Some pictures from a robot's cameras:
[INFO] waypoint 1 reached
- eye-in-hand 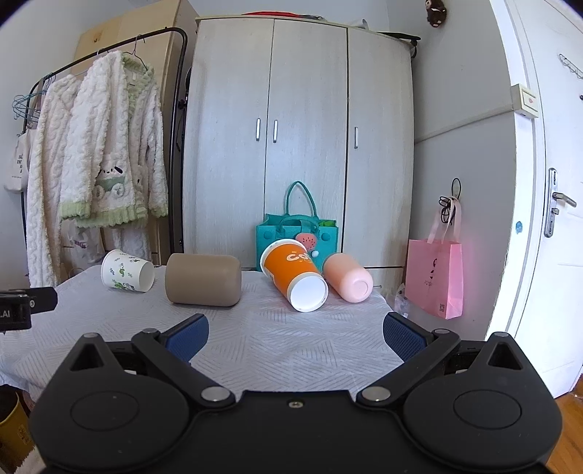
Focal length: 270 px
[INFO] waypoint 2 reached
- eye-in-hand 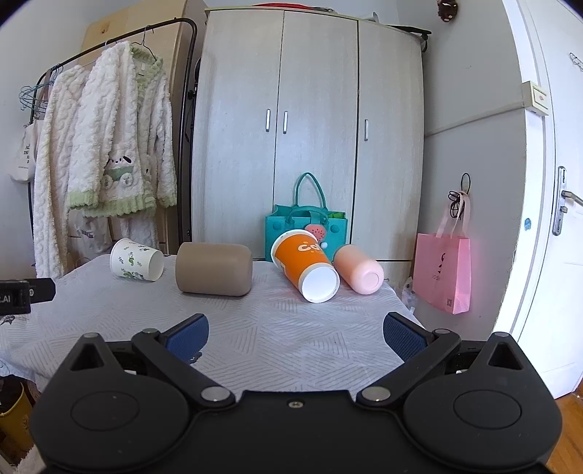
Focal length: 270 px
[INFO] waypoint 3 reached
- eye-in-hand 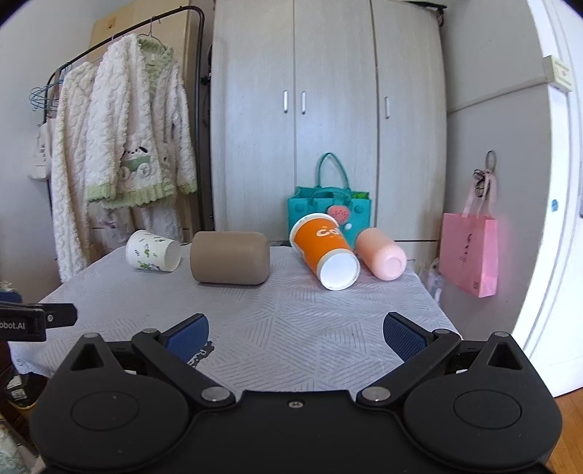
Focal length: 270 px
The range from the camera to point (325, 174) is 1073 mm.
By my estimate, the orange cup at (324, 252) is 369 mm from the camera.
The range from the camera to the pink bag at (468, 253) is 812 mm.
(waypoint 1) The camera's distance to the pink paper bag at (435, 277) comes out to 892 mm.
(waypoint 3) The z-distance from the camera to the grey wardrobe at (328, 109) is 992 mm.
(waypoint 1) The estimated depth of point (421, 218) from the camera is 1159 mm.
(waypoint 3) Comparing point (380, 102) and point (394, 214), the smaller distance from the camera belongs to point (380, 102).
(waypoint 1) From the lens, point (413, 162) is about 1199 mm away.
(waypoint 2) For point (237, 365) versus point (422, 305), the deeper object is point (422, 305).
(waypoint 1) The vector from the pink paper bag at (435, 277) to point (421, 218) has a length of 376 mm.
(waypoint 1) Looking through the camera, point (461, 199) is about 840 mm away.
